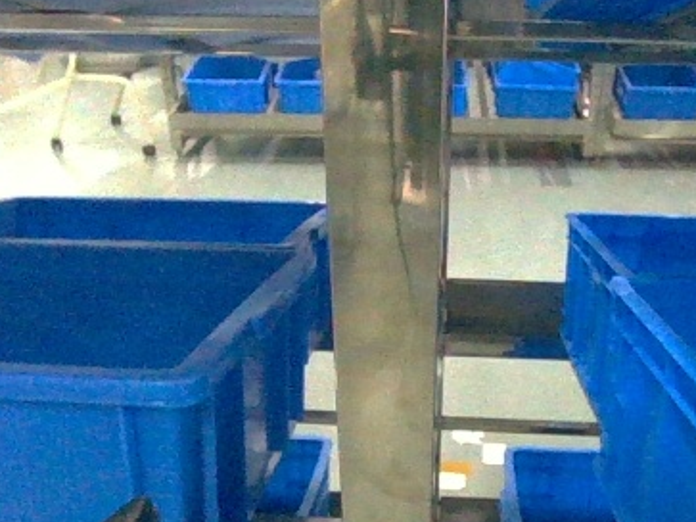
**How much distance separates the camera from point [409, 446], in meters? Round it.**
0.29 meters

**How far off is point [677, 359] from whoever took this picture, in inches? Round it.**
17 inches

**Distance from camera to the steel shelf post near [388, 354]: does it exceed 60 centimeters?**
no

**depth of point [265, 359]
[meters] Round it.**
0.58 meters

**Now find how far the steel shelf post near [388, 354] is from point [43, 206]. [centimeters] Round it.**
96 centimeters

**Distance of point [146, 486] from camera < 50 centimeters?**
yes

